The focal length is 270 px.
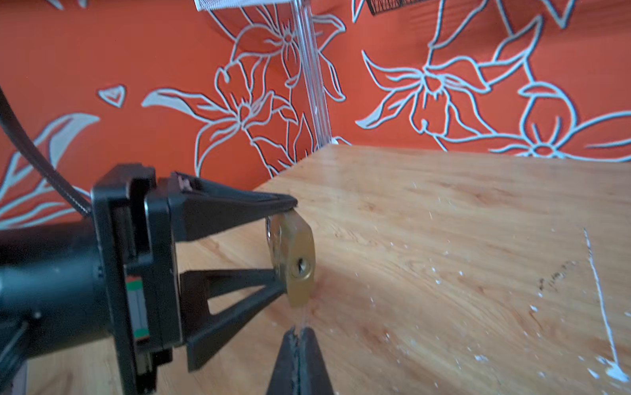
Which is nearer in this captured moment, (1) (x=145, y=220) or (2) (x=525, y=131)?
(1) (x=145, y=220)

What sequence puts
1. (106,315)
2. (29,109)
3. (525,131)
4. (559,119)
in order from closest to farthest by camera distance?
(106,315)
(29,109)
(559,119)
(525,131)

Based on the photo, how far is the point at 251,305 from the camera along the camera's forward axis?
0.158 meters

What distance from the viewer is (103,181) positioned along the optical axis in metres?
0.109

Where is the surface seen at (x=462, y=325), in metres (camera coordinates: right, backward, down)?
(0.134, -0.258, 0.110)

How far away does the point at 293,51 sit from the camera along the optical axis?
706 mm

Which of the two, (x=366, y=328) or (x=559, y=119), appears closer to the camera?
(x=366, y=328)

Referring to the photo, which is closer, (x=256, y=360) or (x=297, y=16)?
(x=256, y=360)

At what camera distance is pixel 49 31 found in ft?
1.203

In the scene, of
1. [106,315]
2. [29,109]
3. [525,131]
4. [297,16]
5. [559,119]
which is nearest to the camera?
[106,315]

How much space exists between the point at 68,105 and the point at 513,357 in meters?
0.634

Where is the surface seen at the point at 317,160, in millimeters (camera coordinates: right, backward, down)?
(2, -700, -92)

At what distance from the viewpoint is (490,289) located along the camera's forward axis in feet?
0.934

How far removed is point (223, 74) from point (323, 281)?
0.478 m

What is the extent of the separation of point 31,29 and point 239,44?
0.348 metres

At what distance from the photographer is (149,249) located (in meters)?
0.115

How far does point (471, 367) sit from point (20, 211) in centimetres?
60.6

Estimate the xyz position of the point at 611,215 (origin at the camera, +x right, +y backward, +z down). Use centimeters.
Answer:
(34.8, -33.9, 1.9)

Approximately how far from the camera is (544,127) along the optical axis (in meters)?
0.489

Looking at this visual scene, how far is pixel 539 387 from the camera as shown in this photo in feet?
0.686

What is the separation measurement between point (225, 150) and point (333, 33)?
0.388 meters

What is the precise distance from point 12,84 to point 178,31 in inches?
10.53

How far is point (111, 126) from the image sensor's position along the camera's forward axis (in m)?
0.444
